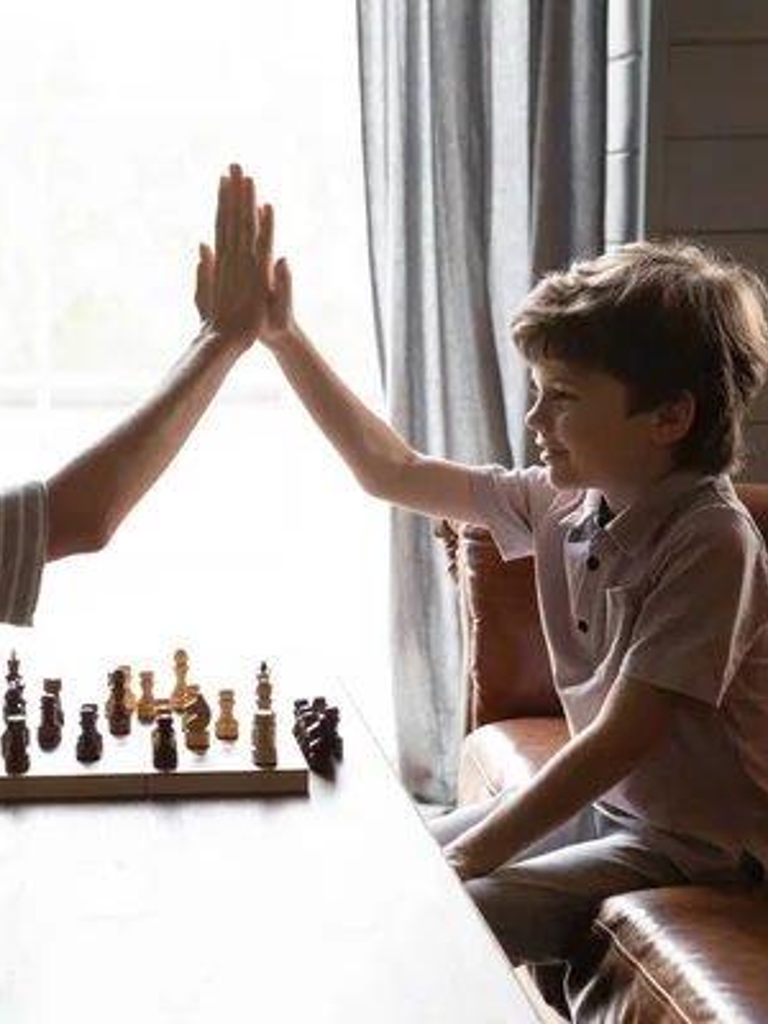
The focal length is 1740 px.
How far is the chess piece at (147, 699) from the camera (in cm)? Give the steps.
Edges: (146, 669), (146, 723)
Real size: about 5.6 cm
Size in the image = 723 - 669 = 54 px
Distance = focal length * real size / size in the image = 1740 * 5.6 / 54 = 180.4 cm
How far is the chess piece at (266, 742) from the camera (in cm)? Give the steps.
Edges: (263, 708), (265, 769)
Real size: about 5.5 cm
Size in the image = sqrt((265 - 263)^2 + (769 - 708)^2) = 61 px
Distance = focal length * real size / size in the image = 1740 * 5.5 / 61 = 156.9 cm
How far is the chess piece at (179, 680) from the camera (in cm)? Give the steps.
Edges: (183, 648), (177, 711)
Real size: about 6.9 cm
Size in the image = sqrt((183 - 177)^2 + (711 - 648)^2) = 63 px
Distance = focal length * real size / size in the image = 1740 * 6.9 / 63 = 190.6 cm
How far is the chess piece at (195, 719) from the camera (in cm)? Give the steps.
Edges: (196, 685), (196, 752)
Real size: about 6.4 cm
Size in the image = 752 - 685 = 67 px
Distance = focal length * real size / size in the image = 1740 * 6.4 / 67 = 166.2 cm
